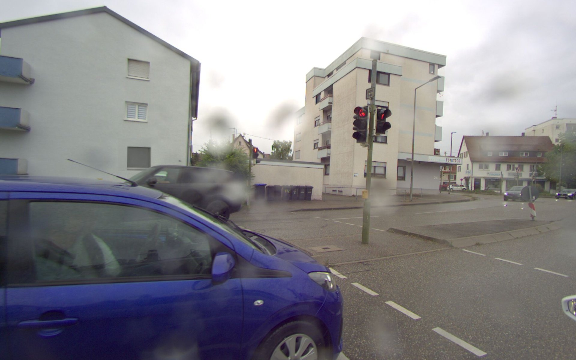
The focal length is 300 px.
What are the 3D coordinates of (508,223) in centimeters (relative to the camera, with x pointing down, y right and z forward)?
(130, 722, 975)

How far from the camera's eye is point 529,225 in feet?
31.6

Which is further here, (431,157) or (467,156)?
(467,156)

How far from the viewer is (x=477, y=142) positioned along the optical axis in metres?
68.5

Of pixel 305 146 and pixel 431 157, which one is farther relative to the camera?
pixel 305 146

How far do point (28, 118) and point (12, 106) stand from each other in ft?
3.98

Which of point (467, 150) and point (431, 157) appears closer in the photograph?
point (431, 157)

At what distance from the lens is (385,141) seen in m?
29.3

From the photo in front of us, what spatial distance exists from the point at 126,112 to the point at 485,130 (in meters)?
76.8

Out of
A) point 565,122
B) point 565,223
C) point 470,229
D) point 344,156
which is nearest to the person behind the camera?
point 470,229

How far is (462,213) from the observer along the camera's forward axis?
44.7 feet

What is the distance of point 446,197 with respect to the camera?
23.6m

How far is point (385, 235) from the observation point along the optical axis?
773 cm

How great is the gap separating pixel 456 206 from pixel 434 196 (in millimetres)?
7190

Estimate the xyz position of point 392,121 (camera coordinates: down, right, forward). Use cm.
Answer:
(-584, 1019, 2947)

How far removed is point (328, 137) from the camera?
34501mm

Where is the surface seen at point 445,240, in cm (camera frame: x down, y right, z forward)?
(135, 375, 713)

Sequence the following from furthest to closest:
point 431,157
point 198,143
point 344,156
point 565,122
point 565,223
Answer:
point 565,122 > point 431,157 > point 344,156 > point 198,143 > point 565,223

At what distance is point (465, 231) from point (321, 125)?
27001 mm

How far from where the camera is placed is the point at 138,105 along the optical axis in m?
19.2

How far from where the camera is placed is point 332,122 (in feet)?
106

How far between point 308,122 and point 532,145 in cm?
5761

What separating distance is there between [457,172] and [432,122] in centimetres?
4865
